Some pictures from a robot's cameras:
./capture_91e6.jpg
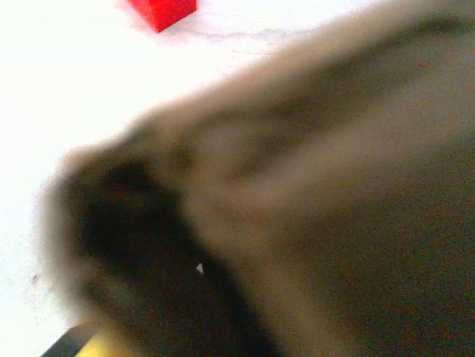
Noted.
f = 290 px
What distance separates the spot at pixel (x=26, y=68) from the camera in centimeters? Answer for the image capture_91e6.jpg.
15.8 centimetres

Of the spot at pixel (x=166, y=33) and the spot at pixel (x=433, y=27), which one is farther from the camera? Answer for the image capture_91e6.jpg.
the spot at pixel (x=433, y=27)

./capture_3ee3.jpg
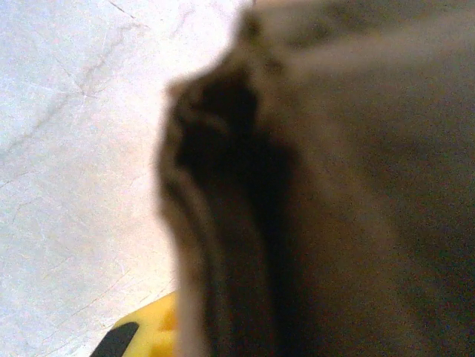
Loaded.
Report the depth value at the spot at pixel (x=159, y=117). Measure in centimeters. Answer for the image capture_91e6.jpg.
15.9 centimetres

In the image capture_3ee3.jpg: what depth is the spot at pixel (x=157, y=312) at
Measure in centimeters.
6.7 centimetres

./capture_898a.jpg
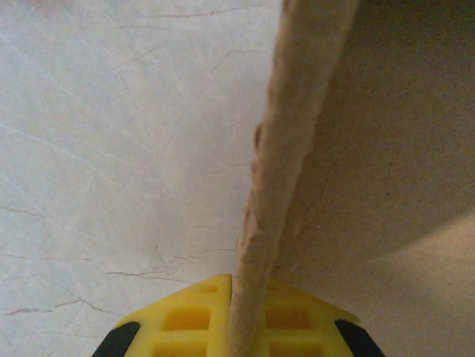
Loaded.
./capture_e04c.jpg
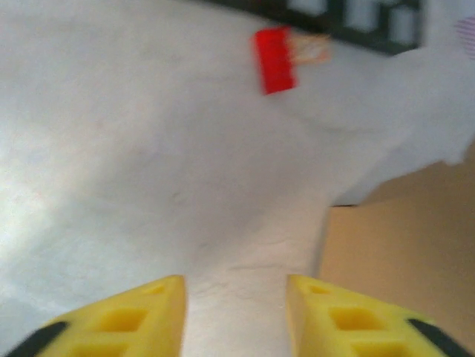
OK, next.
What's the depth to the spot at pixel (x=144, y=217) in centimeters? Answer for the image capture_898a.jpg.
11.3 centimetres

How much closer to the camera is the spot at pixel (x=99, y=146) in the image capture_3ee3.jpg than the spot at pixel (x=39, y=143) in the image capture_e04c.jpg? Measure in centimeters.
3.2 centimetres

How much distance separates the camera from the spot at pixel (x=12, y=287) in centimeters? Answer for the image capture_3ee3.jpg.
16.3 centimetres

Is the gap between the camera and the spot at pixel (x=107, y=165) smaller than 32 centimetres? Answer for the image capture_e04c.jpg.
yes

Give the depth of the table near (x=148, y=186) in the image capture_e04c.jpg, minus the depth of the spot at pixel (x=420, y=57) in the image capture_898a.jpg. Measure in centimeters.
15.8 centimetres

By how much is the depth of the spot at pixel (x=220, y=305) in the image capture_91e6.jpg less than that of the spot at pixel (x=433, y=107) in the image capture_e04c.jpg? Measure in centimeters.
34.9 centimetres

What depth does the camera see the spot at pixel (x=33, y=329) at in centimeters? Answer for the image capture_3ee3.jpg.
16.9 centimetres

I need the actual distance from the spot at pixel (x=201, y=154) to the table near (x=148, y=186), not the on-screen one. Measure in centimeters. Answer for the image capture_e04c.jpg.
6.1 centimetres

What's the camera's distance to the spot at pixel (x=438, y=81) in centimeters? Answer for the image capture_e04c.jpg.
47.6 centimetres

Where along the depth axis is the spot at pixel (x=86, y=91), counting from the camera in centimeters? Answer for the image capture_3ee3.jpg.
18.9 centimetres

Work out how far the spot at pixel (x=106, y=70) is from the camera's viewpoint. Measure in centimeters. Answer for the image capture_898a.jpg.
10.4 centimetres

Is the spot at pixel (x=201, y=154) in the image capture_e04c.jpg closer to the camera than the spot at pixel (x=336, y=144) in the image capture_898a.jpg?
no

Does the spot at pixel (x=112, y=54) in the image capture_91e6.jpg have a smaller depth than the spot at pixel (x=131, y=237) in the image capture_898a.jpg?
no

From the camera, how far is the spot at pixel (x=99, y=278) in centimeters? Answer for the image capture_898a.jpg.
11.5 centimetres

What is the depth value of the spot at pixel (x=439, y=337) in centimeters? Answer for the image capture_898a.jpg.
12.9 centimetres

